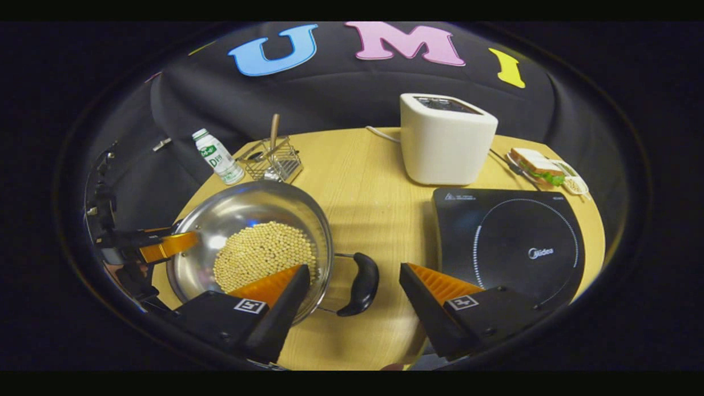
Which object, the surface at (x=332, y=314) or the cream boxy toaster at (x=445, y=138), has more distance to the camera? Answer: The cream boxy toaster at (x=445, y=138).
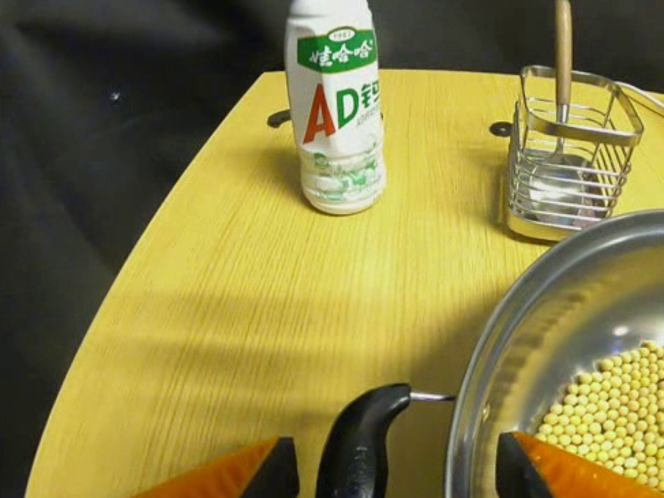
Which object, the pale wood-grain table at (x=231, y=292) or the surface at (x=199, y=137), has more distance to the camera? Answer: The surface at (x=199, y=137).
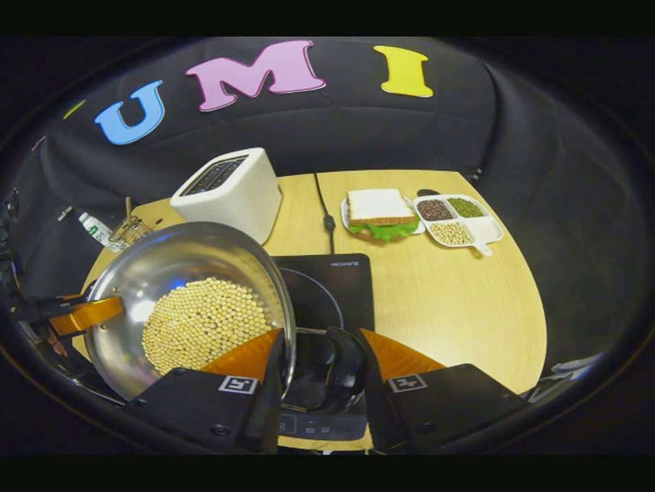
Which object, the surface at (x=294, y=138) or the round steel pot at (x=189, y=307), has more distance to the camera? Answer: The surface at (x=294, y=138).
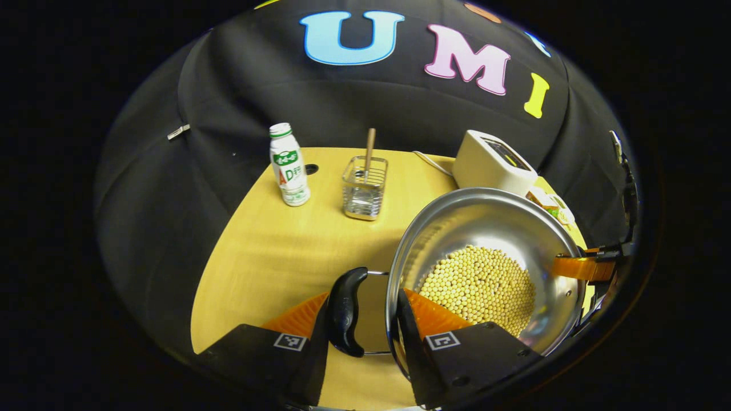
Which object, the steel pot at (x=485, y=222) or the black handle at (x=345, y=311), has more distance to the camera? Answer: The steel pot.
